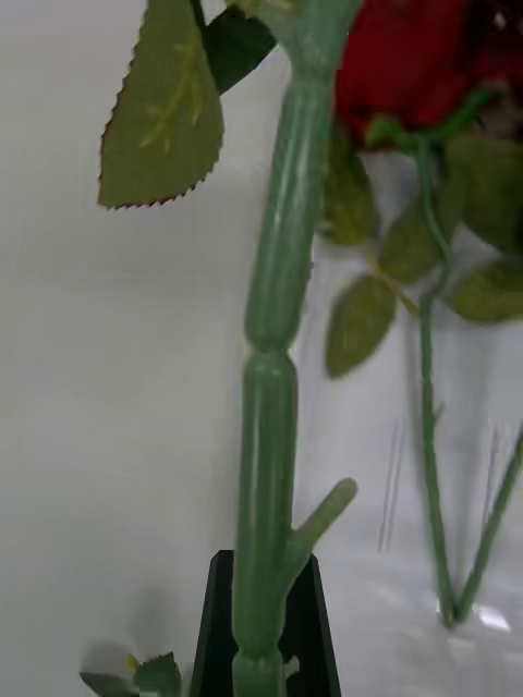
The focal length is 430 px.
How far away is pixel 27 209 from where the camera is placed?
11.52 inches

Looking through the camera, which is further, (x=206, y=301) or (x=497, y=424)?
(x=206, y=301)

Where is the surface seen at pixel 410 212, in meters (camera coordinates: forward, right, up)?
(0.225, 0.082, 0.073)

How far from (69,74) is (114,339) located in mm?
187

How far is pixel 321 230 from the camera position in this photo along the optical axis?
24.0 centimetres

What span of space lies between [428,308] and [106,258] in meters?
0.201

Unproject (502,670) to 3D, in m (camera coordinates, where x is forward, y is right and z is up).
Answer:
(0.212, 0.123, -0.160)

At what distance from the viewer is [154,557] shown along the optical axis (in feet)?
0.871

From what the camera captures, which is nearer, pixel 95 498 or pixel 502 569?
pixel 502 569

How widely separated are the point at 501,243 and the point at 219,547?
0.755ft

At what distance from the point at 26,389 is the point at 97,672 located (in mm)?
188

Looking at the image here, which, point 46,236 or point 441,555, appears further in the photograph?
point 46,236

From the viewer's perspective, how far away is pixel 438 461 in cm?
22.8

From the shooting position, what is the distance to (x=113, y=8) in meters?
0.287

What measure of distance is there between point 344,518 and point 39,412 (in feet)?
0.676

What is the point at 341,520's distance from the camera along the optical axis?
237 millimetres

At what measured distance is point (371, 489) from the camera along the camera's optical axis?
0.234 metres

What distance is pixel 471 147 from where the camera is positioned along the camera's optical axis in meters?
0.199

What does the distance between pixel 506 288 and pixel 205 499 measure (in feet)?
0.670

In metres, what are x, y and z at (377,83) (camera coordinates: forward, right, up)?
(0.192, 0.055, 0.121)

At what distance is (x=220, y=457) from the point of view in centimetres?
26.0
